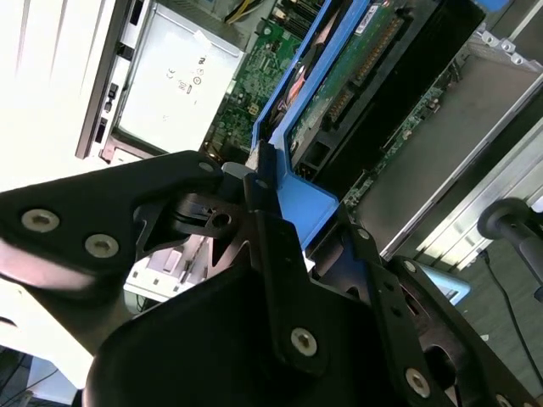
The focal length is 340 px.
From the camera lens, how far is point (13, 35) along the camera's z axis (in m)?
0.411

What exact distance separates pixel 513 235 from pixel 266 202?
0.572 meters

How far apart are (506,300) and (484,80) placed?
1.045 feet

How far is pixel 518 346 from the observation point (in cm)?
213.4

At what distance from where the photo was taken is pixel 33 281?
0.063m

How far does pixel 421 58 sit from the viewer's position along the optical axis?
112 millimetres

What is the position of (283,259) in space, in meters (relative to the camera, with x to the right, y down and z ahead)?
(0.003, 0.015, 0.083)

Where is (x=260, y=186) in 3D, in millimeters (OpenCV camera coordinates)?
(-3, -5, 114)

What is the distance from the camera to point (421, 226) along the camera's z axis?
1.178ft

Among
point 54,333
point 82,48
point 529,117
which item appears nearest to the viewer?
point 54,333

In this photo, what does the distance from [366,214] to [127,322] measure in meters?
0.449

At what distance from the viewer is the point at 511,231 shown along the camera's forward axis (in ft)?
1.742

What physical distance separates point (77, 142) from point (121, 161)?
0.041 meters

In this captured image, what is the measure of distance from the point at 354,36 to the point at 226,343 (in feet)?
0.414

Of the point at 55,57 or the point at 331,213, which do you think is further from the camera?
the point at 55,57

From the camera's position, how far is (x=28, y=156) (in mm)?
495

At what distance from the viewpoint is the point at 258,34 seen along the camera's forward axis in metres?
0.404

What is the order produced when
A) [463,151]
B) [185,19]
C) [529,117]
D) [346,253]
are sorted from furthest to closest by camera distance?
[463,151] > [529,117] > [185,19] > [346,253]

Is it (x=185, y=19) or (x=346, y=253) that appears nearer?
(x=346, y=253)

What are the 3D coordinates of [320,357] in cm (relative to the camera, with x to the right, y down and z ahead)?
(1.0, 3.0, 6.5)

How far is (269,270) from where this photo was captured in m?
0.078

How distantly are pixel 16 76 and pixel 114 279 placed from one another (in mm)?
511
